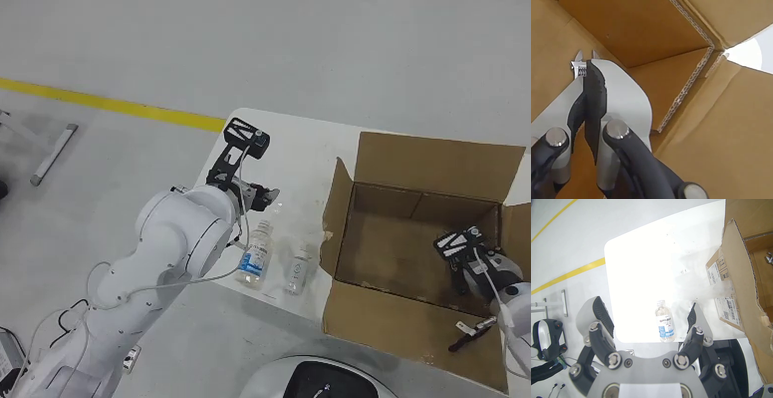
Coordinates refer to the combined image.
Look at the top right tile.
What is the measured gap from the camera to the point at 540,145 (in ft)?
0.251

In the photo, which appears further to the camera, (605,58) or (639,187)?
(605,58)

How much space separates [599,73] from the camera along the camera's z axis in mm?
108

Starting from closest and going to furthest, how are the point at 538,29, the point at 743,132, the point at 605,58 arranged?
the point at 743,132 < the point at 538,29 < the point at 605,58

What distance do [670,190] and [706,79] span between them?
5.44 inches

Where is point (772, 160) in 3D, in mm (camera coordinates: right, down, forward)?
(71, 37, 160)

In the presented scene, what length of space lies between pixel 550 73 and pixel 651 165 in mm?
240

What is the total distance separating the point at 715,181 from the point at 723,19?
0.122 m

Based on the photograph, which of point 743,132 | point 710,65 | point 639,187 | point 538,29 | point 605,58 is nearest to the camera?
point 639,187

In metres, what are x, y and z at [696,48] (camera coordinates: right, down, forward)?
(0.039, -0.047, 0.221)

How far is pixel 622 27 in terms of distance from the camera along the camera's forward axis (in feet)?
0.824

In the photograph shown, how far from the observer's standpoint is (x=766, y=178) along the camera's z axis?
0.155 metres

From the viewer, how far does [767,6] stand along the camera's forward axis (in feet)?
0.608

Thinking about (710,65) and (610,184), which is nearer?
(610,184)

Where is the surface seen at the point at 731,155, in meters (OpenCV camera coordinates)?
(0.049, 0.036, 0.166)

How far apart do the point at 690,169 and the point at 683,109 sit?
0.153 ft

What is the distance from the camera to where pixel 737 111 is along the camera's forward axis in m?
0.182

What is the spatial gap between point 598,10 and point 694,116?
0.159 meters

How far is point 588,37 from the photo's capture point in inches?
11.83

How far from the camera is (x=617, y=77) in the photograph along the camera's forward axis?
0.108 meters

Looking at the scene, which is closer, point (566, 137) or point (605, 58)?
point (566, 137)

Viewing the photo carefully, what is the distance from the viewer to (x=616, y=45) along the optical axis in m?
0.292
